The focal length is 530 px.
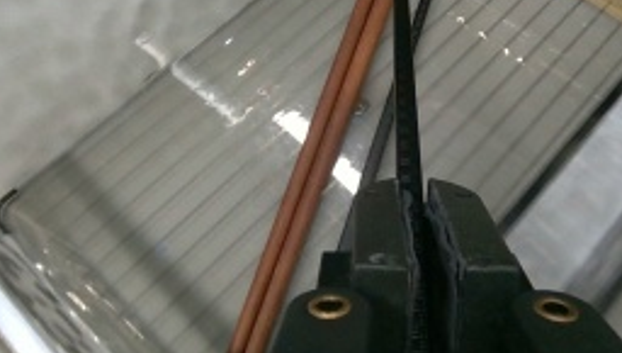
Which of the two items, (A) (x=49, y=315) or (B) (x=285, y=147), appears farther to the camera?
(B) (x=285, y=147)

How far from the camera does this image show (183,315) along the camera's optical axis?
7.35 inches

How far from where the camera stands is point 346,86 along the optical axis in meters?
0.210

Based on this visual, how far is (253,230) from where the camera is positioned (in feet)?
0.645

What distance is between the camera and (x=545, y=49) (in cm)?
21.7

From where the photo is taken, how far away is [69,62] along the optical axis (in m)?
0.195

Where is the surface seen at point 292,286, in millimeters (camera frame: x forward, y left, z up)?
(186, 6, -38)

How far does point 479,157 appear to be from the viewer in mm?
200

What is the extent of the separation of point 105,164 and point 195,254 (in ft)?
0.177

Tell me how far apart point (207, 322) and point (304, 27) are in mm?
129

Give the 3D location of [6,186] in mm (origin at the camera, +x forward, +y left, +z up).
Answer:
(207, 113, -4)

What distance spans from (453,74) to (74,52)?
144 mm

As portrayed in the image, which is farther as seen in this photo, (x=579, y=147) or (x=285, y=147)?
(x=285, y=147)

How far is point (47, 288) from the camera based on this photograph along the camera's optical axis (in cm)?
18.6

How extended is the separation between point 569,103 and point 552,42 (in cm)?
3.1

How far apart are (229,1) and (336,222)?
109 millimetres

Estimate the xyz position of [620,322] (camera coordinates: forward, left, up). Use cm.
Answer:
(16.8, -10.5, -4.9)

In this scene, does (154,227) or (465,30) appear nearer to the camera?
(154,227)

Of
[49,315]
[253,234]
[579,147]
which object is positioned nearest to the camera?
[579,147]

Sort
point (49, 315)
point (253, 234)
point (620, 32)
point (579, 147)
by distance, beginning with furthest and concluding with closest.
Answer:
1. point (620, 32)
2. point (253, 234)
3. point (49, 315)
4. point (579, 147)

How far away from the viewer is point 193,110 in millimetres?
220

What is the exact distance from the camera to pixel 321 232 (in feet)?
0.636

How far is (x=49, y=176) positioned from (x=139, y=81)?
0.167 ft
